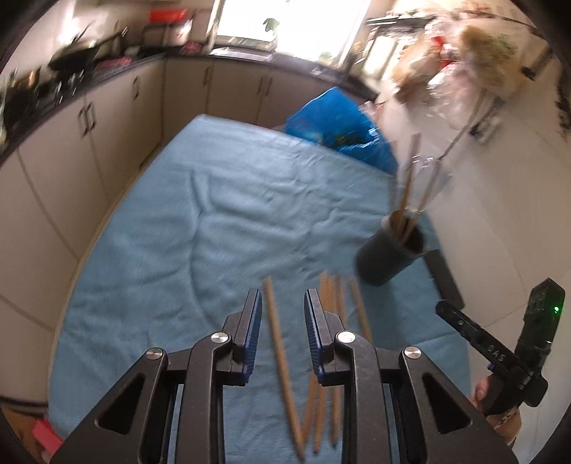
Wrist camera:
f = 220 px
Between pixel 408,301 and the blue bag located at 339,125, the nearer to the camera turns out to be pixel 408,301.
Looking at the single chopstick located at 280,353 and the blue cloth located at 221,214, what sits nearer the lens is the single chopstick.
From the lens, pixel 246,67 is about 104.1 cm away.
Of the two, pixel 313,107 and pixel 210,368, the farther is pixel 313,107.
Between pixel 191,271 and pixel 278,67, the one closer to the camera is pixel 191,271.
